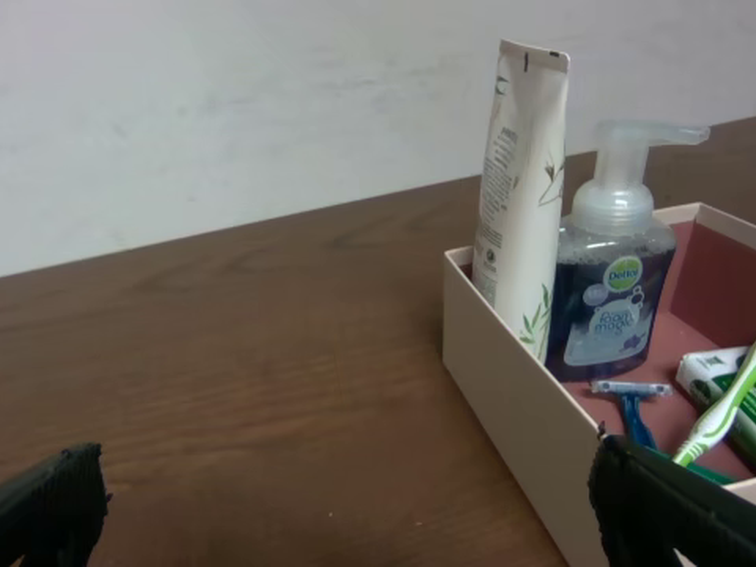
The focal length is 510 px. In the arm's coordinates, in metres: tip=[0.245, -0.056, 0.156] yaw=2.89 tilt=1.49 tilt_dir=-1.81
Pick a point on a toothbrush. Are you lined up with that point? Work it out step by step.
Toothbrush: pixel (709, 430)
Where the gripper would land if lowered straight down: below the image
Offset right in the image: about 0.188 m
Offset up in the image: about 0.128 m
Image right, in the arm's axes = (cos(yaw), sin(yaw)) = (cos(2.89), sin(2.89)) = (-0.969, 0.249)
Image up, in the arm's axes = (-sin(yaw), cos(yaw)) = (-0.249, -0.969)
Move = offset right * image right + offset up * image up = 0.188 * (-0.969, 0.249) + 0.128 * (-0.249, -0.969) = (-0.214, -0.077) m
New position = tip + move = (0.245, -0.056) + (-0.214, -0.077) = (0.031, -0.133) m
Distance to move = sqrt((-0.214)^2 + (-0.077)^2) = 0.227 m
Lined up (within 0.02 m)? 0.227 >= 0.02, so no
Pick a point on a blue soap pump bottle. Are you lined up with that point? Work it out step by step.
Blue soap pump bottle: pixel (615, 243)
Where the gripper would land if lowered straight down: below the image
Offset right in the image: about 0.153 m
Offset up in the image: about 0.196 m
Image right, in the arm's axes = (cos(yaw), sin(yaw)) = (cos(2.89), sin(2.89)) = (-0.969, 0.249)
Image up, in the arm's axes = (-sin(yaw), cos(yaw)) = (-0.249, -0.969)
Move = offset right * image right + offset up * image up = 0.153 * (-0.969, 0.249) + 0.196 * (-0.249, -0.969) = (-0.197, -0.152) m
New position = tip + move = (0.245, -0.056) + (-0.197, -0.152) = (0.048, -0.208) m
Distance to move = sqrt((-0.197)^2 + (-0.152)^2) = 0.249 m
Lined up (within 0.02 m)? 0.249 >= 0.02, so no
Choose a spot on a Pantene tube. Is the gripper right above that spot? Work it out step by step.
Pantene tube: pixel (525, 155)
Where the gripper would land if lowered straight down: below the image
Offset right in the image: about 0.089 m
Offset up in the image: about 0.175 m
Image right, in the arm's axes = (cos(yaw), sin(yaw)) = (cos(2.89), sin(2.89)) = (-0.969, 0.249)
Image up, in the arm's axes = (-sin(yaw), cos(yaw)) = (-0.249, -0.969)
Move = offset right * image right + offset up * image up = 0.089 * (-0.969, 0.249) + 0.175 * (-0.249, -0.969) = (-0.130, -0.147) m
New position = tip + move = (0.245, -0.056) + (-0.130, -0.147) = (0.115, -0.203) m
Distance to move = sqrt((-0.130)^2 + (-0.147)^2) = 0.196 m
Lined up (within 0.02 m)? 0.196 >= 0.02, so no
